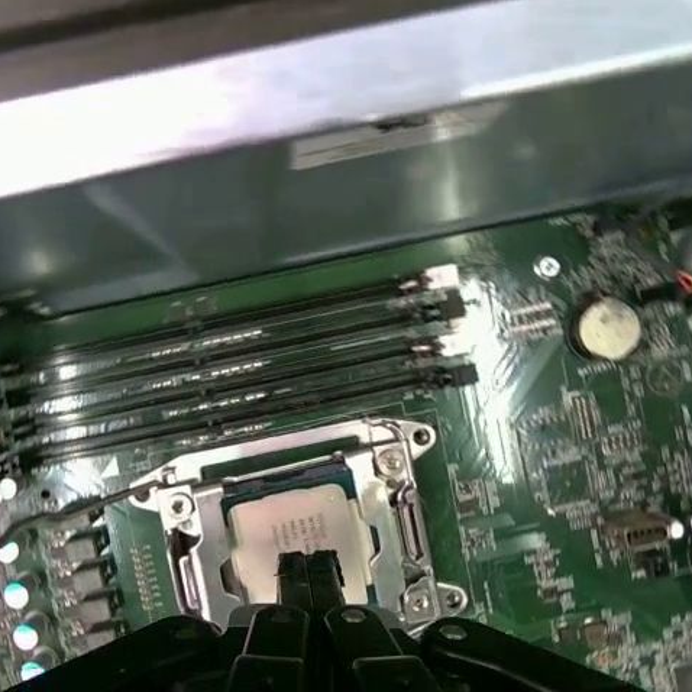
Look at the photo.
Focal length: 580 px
I'm wondering whether the coin battery is less wide than 4 cm. (yes/no)
=> Yes
What's the distance from my viewpoint to the coin battery?
=> Approximately 18.5 cm
Between the cpu at column 288, row 523 and the coin battery at column 605, row 327, how far is it?
=> Approximately 12.1 cm
